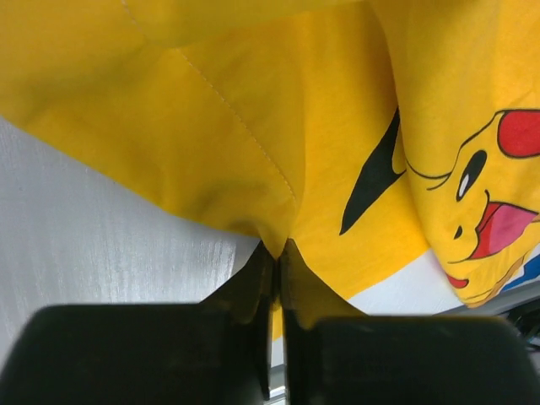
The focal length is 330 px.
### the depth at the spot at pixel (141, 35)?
About 88 mm.

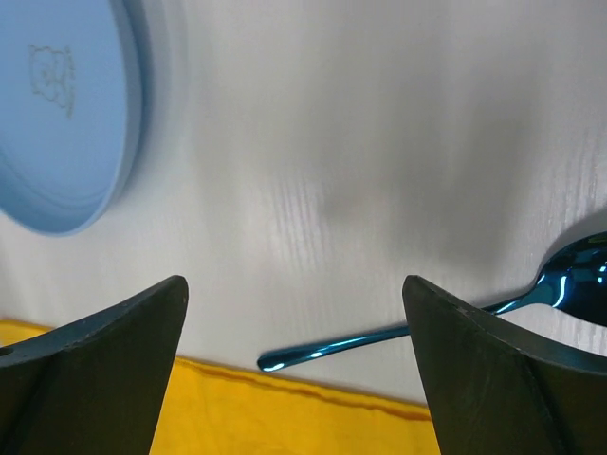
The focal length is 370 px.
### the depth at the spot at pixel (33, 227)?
About 251 mm.

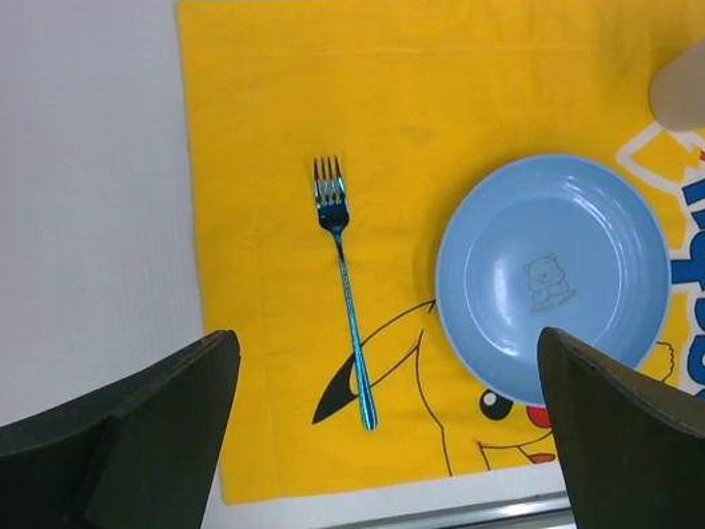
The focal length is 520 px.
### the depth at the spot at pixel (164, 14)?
About 396 mm.

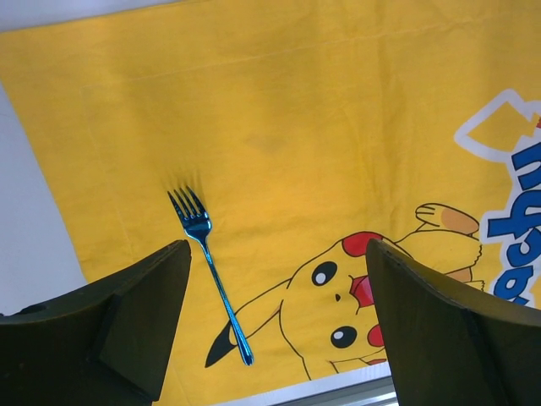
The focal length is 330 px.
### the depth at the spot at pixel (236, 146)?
About 268 mm.

